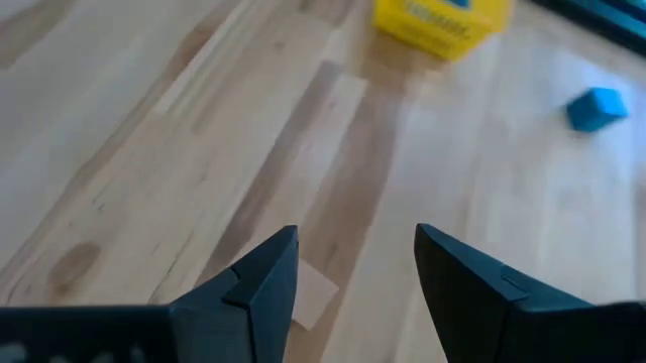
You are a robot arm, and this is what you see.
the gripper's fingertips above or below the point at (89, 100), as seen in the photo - Below.
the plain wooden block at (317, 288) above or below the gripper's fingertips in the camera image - Below.
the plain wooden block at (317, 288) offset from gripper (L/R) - Left: 1.9 cm.
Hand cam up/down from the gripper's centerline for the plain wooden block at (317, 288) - Down.
